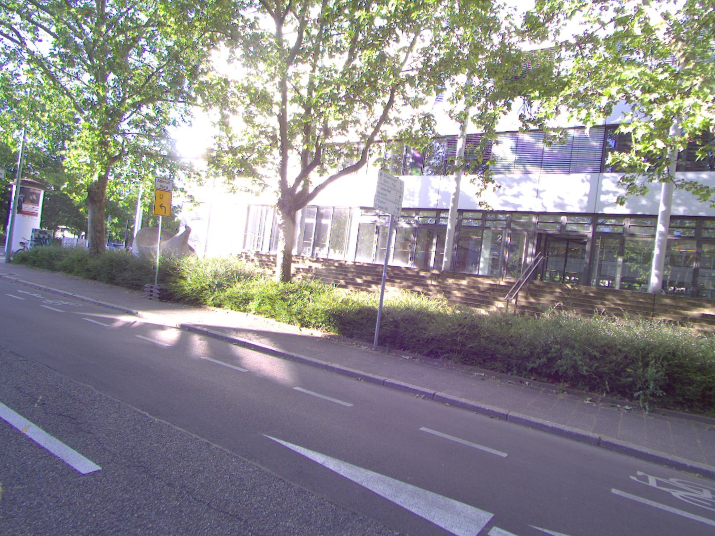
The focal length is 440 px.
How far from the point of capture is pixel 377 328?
9280 millimetres

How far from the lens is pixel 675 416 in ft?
20.8

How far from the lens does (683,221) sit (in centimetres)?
2048

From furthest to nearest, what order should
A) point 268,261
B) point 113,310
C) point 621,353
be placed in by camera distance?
point 268,261
point 113,310
point 621,353

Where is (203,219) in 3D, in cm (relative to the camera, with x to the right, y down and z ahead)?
(-1150, -351, 3379)

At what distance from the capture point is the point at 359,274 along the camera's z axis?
758 inches

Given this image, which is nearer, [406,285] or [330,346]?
[330,346]

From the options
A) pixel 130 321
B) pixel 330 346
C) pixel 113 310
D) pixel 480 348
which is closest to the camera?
pixel 480 348

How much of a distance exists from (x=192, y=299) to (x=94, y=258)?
744 centimetres

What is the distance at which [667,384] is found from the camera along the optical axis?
6.55 m

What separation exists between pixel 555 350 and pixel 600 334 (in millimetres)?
1056

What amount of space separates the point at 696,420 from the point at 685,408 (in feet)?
1.09

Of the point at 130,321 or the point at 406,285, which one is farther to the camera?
the point at 406,285

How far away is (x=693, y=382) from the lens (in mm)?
6384

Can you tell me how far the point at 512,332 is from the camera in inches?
328

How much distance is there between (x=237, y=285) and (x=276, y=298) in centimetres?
235

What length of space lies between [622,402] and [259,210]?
2842 centimetres

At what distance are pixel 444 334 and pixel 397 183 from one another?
3130 mm

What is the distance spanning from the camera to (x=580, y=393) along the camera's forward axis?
23.3 ft

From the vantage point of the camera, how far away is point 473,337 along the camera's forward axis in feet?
28.1

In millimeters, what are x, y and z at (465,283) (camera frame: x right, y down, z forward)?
(4197, 571, 16835)

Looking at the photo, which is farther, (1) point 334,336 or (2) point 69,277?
(2) point 69,277

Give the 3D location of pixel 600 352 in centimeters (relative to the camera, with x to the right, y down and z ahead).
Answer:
(412, 139, 727)
